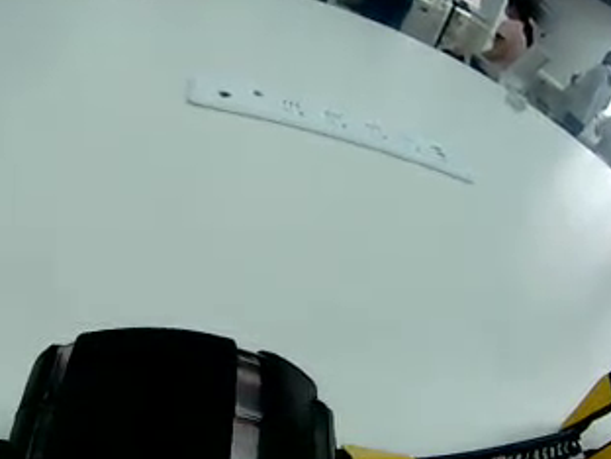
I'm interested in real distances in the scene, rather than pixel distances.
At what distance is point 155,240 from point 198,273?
0.029 m

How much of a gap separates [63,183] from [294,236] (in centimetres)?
13.7

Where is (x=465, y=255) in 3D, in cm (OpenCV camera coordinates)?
(12.7, 1.9, 31.0)

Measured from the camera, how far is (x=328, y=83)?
0.443 meters

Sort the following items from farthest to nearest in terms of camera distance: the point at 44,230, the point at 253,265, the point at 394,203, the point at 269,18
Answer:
the point at 269,18
the point at 394,203
the point at 253,265
the point at 44,230

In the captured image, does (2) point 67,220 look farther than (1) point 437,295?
No

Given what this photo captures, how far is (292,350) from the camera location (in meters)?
0.189

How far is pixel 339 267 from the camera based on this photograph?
0.242 m

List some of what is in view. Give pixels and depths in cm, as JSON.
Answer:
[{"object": "black tape case", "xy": [173, 442], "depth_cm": 6.3}]

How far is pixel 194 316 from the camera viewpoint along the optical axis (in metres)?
0.180

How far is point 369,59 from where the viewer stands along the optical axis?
0.590 metres

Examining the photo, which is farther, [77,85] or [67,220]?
[77,85]

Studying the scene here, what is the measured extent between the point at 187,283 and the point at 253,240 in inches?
2.01

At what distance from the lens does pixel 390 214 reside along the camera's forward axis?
0.994ft

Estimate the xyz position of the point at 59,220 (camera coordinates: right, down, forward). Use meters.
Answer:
(-0.123, -0.006, 0.183)

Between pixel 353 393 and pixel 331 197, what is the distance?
0.141 meters

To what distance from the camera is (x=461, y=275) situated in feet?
0.951

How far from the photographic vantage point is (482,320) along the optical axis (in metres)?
0.267
